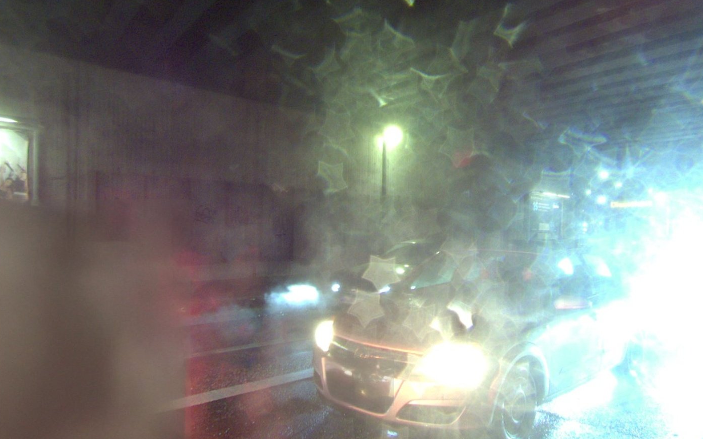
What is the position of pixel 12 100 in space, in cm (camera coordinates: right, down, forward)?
(-645, -218, 920)

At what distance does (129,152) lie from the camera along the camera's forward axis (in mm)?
10760

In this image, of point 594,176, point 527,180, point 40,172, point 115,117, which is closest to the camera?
point 40,172

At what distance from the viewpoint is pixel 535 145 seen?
22670mm

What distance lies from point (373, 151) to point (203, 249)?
22.2ft

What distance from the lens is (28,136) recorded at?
928 cm

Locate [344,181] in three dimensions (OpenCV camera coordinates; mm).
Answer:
(-236, -1108, 15447)

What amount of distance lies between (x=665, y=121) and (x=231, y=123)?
48.0 feet

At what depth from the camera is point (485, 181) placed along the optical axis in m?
21.4

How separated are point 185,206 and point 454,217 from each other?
11307mm

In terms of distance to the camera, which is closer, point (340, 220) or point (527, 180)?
point (340, 220)

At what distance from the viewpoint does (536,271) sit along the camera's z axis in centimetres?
464

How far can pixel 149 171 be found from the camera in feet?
36.3

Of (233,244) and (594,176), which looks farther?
(594,176)

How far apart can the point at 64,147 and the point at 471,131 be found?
47.4 ft

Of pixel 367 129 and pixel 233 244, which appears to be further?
pixel 367 129

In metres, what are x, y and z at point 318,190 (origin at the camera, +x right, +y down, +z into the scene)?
(-0.99, -0.82, 14.69)

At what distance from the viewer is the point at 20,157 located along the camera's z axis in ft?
30.1

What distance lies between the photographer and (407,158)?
17.7m

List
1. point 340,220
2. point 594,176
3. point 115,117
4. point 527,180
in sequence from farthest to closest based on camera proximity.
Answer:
1. point 594,176
2. point 527,180
3. point 340,220
4. point 115,117

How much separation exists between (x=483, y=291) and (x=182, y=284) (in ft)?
25.6

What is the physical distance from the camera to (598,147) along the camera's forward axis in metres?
23.1

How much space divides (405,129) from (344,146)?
195 inches
